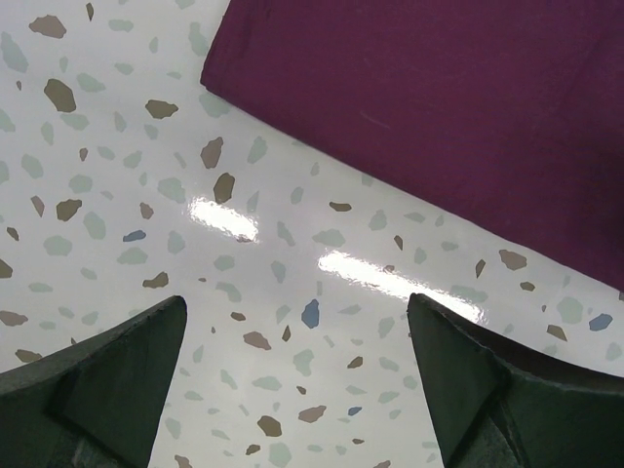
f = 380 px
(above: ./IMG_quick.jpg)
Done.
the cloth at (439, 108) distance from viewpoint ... 22.3 cm.
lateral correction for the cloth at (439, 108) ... Right.
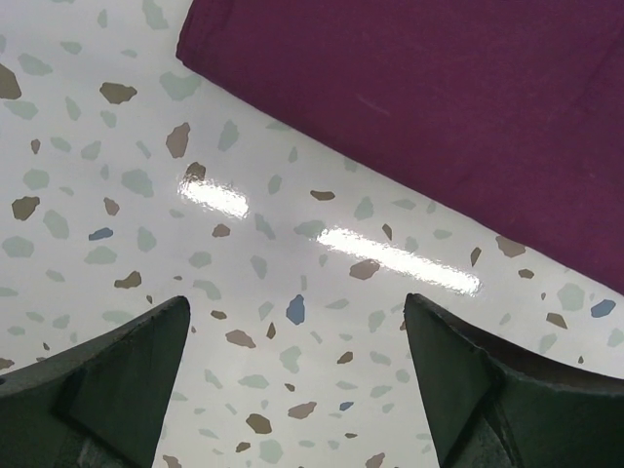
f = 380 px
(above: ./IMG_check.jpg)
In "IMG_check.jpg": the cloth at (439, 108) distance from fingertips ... 13.1 cm.
